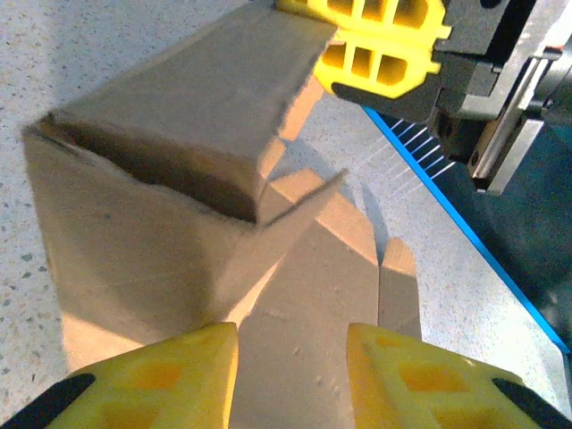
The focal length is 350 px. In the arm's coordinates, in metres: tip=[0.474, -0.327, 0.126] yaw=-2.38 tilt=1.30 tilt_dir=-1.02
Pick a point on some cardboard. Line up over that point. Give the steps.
Cardboard: pixel (292, 384)
Where the gripper would land: (149, 419)
Gap right in the image ≈ 0.081 m
Gap up in the image ≈ 0.032 m
Image right, in the arm's axes = (cos(yaw), sin(yaw)) = (cos(-2.38), sin(-2.38)) = (-0.724, -0.690)
Image up, in the arm's axes = (-sin(yaw), cos(yaw)) = (0.690, -0.724)
Move = gap right × image right + gap up × image up = 0.081 × (-0.724, -0.690) + 0.032 × (0.690, -0.724) = (-0.037, -0.079) m
New position = tip + move = (0.474, -0.327) + (-0.037, -0.079) = (0.437, -0.406) m
Length of the move = √((-0.037)² + (-0.079)²) = 0.087 m
Lined up to begin with (within 0.02 m)? 0.087 ≥ 0.02, so no
